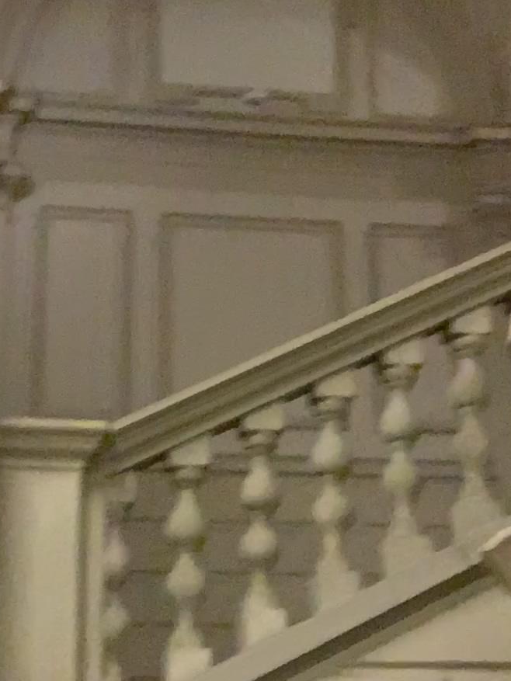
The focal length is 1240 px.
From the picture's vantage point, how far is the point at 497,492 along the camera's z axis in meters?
3.84

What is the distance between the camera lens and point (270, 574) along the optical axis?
12.1ft

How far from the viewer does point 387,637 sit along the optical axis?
3608mm

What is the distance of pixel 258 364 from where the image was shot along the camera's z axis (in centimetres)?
385

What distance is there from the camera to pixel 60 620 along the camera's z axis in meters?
3.52

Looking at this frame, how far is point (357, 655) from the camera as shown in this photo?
141 inches

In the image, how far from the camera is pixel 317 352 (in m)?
3.87

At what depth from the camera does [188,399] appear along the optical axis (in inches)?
149
